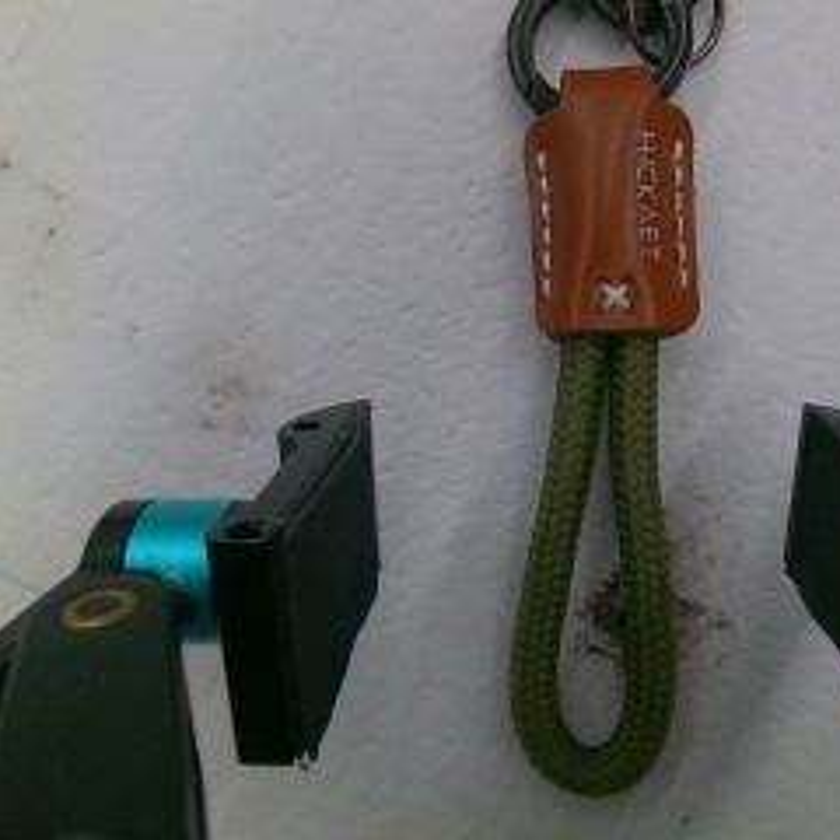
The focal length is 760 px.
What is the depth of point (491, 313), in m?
0.12
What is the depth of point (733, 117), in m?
0.12
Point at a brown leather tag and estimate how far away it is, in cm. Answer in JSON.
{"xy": [610, 187], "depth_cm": 10.4}
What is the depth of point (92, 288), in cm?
12.3
